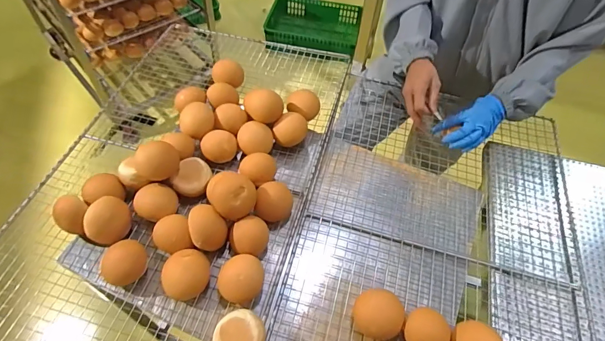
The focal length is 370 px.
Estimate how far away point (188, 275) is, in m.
0.637
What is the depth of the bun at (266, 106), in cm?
83.2
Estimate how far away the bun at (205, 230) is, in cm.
68.9
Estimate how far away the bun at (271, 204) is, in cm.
74.2
